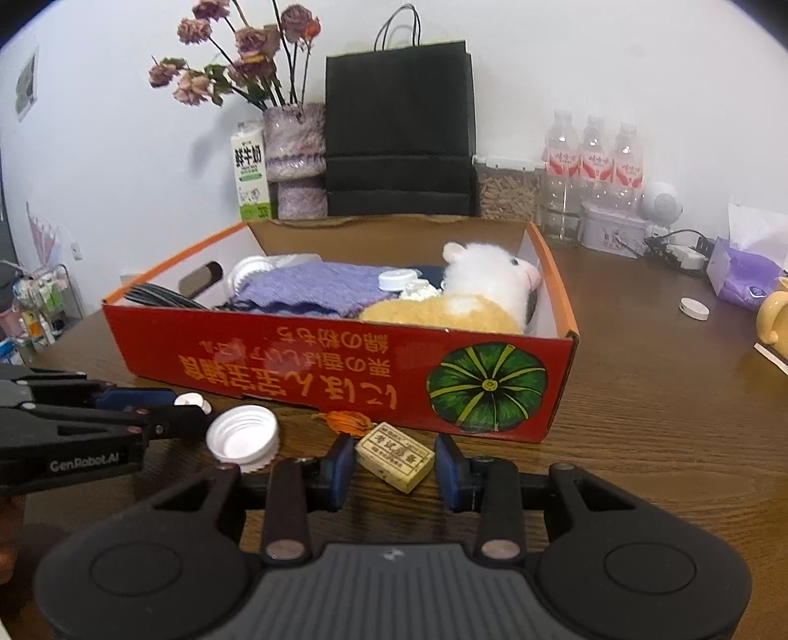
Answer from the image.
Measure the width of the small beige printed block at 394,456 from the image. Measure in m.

Approx. 0.024 m.

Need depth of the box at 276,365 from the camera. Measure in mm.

Approx. 198 mm.

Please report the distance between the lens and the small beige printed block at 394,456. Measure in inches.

Approx. 6.1 in.

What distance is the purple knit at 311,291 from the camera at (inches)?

Approx. 9.3 in.

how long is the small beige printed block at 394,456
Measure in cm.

Approx. 3.4 cm.

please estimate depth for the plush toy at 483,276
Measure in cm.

Approx. 21.1 cm.

